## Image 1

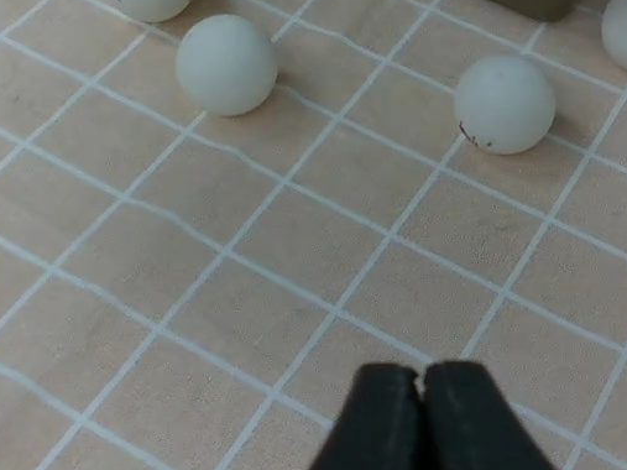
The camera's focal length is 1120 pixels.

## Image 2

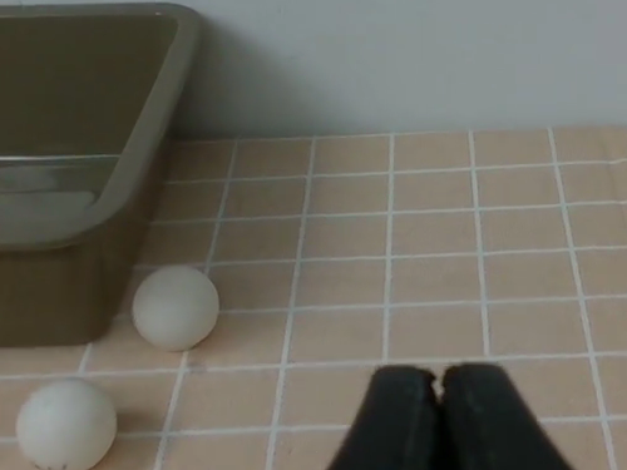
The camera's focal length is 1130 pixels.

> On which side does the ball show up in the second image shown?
Left
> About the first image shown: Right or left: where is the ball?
Right
